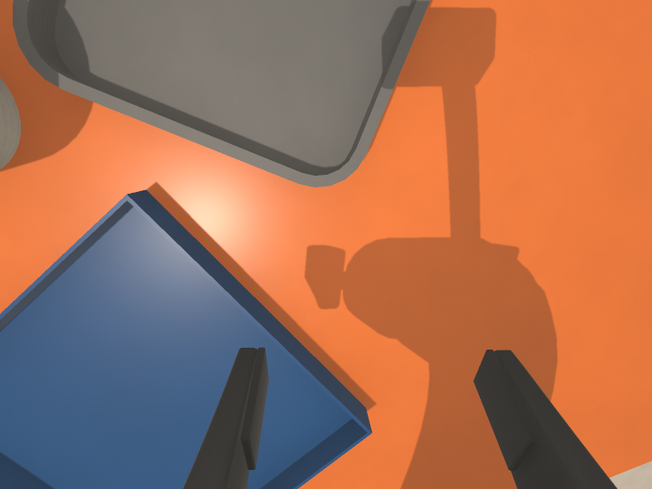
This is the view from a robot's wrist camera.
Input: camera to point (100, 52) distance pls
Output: 160 mm
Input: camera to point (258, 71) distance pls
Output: 166 mm
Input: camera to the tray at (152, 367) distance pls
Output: 201 mm
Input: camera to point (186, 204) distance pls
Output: 183 mm
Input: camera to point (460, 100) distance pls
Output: 179 mm
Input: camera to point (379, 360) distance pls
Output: 214 mm
